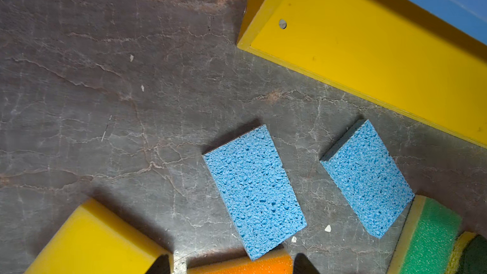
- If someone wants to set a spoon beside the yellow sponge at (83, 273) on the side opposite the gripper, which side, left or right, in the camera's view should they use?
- left
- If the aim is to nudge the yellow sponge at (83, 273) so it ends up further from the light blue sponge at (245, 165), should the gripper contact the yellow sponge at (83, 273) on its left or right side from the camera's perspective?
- right
